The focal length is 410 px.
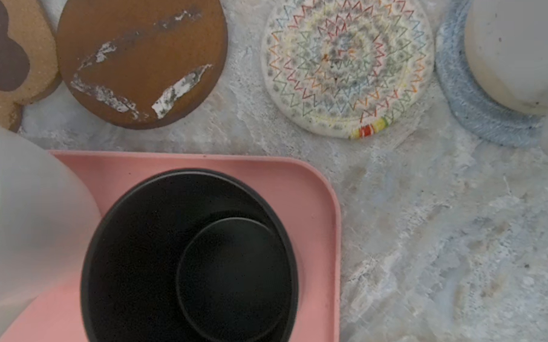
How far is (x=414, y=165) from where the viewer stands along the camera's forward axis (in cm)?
24.7

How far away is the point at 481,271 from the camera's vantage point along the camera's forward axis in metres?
0.229

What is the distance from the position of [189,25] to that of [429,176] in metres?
0.177

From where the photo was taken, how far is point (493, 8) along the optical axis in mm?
199

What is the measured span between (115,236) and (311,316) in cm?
12.2

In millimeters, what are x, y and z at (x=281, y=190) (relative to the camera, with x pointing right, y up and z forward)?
(5, -12, 250)

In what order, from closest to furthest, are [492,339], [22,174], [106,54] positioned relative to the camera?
[22,174], [492,339], [106,54]

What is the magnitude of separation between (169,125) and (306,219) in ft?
0.346

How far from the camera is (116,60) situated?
0.276 metres

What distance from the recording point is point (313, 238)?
0.791ft

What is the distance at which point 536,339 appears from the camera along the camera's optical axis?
21.7 centimetres

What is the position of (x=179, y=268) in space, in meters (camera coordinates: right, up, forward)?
(-0.055, -0.055, 0.239)

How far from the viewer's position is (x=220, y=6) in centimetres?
27.5

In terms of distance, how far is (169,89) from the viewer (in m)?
0.268

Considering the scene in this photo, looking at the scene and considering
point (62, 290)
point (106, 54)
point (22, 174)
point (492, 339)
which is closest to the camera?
point (22, 174)

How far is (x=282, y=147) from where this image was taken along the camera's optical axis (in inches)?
10.21

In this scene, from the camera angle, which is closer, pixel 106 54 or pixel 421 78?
pixel 421 78

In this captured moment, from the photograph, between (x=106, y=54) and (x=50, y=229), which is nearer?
(x=50, y=229)

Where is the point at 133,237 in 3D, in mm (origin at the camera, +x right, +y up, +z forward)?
(-60, -27, 178)

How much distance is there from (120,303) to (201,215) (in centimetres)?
6.5

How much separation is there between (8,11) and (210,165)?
0.576 feet

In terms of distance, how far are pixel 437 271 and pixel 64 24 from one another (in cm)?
28.0

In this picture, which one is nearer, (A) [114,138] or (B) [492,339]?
(B) [492,339]
